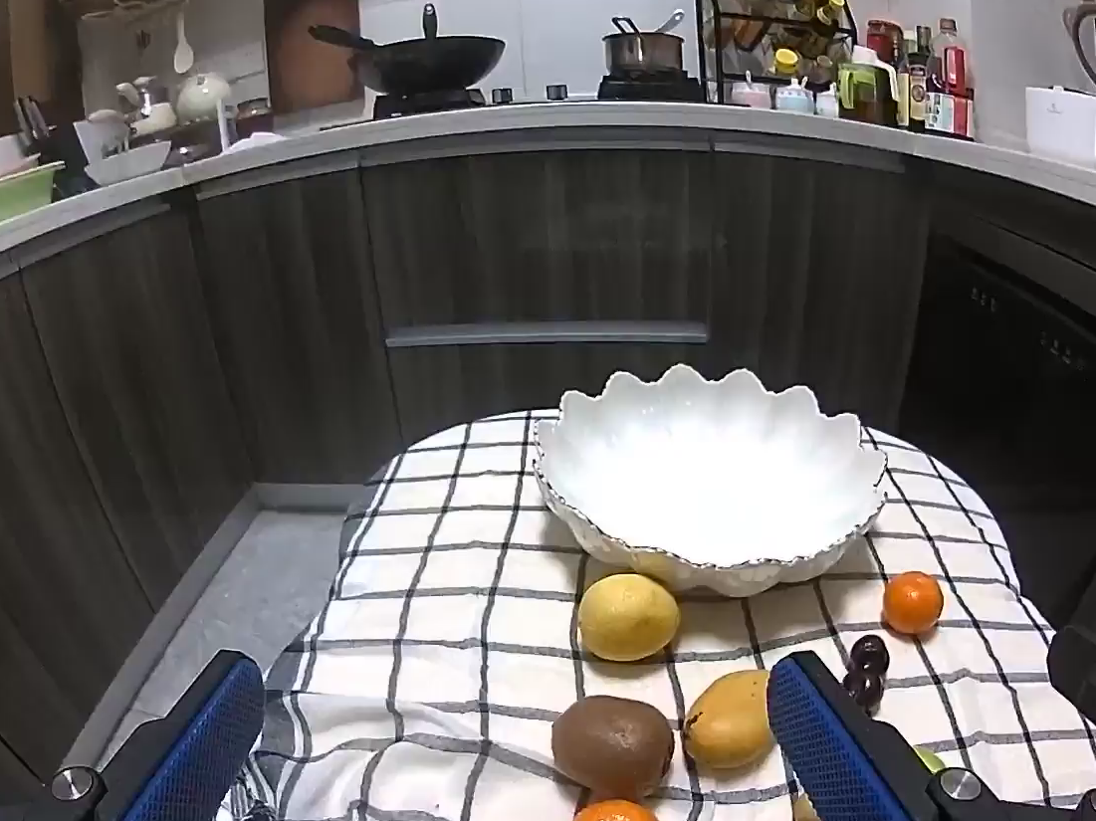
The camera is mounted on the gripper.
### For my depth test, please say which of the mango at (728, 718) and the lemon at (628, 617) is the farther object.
The lemon

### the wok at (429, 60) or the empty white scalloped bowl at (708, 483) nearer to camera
The empty white scalloped bowl

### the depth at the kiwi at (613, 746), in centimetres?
27.0 centimetres

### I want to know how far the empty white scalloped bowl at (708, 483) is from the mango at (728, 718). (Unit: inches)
10.8 inches

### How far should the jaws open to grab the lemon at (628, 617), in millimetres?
64 millimetres

